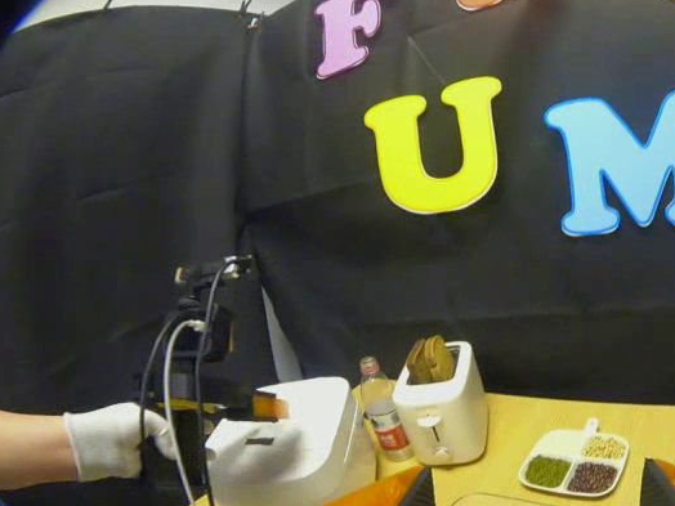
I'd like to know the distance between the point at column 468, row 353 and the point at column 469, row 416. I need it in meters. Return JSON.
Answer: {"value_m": 0.147}
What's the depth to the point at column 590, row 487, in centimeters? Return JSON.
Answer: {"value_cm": 41.2}
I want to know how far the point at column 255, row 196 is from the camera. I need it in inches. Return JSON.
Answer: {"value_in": 51.4}
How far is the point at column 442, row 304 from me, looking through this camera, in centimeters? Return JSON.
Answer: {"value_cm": 92.6}
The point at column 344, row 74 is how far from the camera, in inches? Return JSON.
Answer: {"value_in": 40.2}
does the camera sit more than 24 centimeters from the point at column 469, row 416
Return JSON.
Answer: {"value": true}
